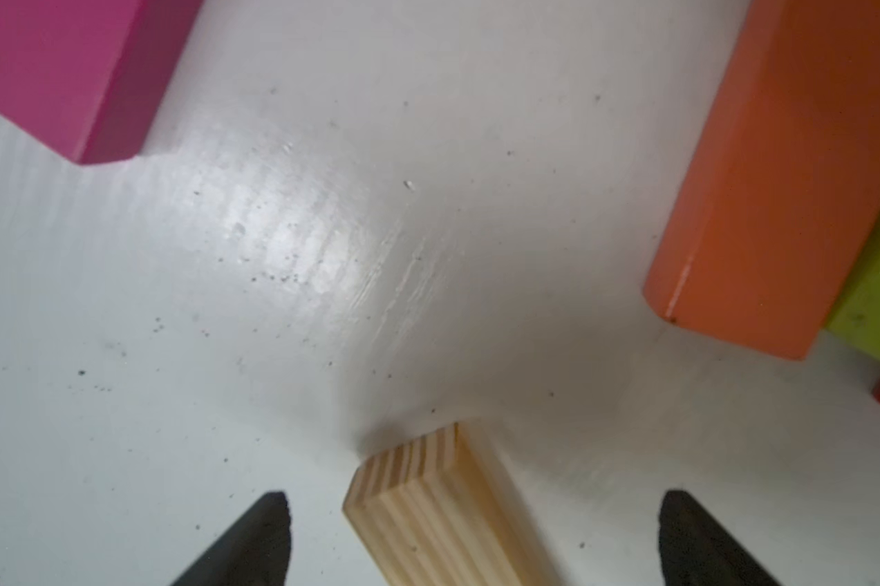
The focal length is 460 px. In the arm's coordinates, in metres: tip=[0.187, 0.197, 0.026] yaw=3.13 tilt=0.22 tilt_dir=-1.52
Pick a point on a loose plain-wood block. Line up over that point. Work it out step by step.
Loose plain-wood block: at (455, 548)
Going straight down, the gripper lands at: (474, 479)
Error right in the picture ≈ -0.004 m
Error up in the picture ≈ -0.016 m
Picture right, in the arm's axes = (cos(yaw), sin(yaw)) = (cos(3.13), sin(3.13)) = (-1.000, 0.012)
Picture up, in the arm's axes = (-sin(yaw), cos(yaw)) = (-0.012, -1.000)
Move = error right × picture right + error up × picture up = -0.004 × (-1.000, 0.012) + (-0.016) × (-0.012, -1.000) = (0.004, 0.016) m
Goal = tip + move = (0.187, 0.197) + (0.004, 0.016) = (0.191, 0.213) m
Length of the move = √(0.004² + 0.016²) = 0.016 m
Lined up before the move (within 0.02 m)? 0.016 < 0.02, so yes
